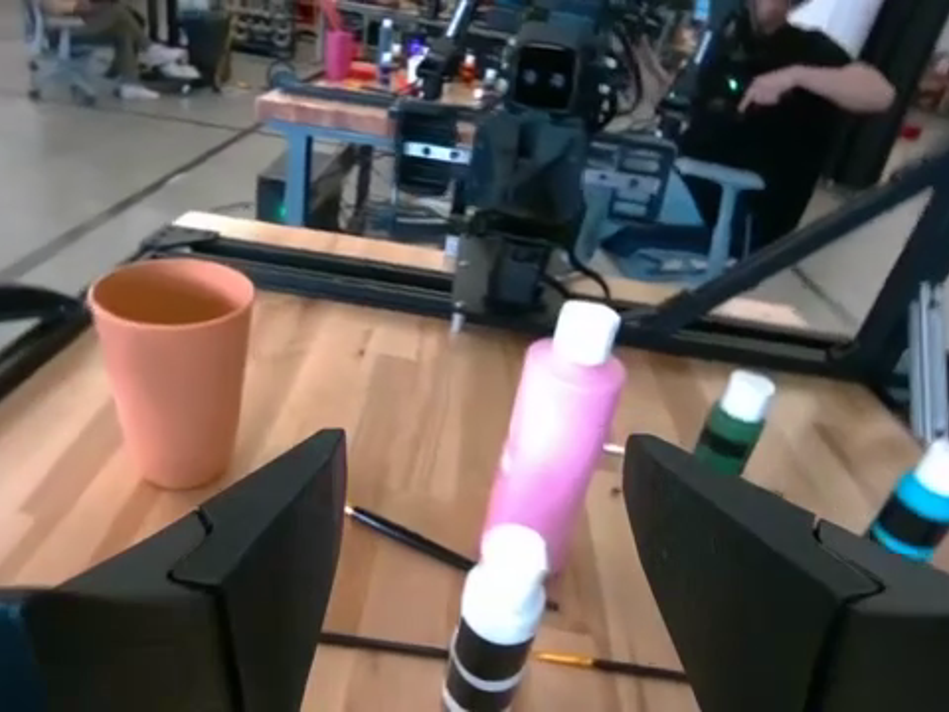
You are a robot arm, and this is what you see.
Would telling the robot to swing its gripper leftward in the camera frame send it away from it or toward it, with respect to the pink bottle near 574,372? away from it
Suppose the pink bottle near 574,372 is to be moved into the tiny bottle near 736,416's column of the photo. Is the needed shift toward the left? no
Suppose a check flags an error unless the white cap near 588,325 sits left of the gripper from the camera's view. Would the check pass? no
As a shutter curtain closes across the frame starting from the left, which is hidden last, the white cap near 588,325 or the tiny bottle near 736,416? the tiny bottle
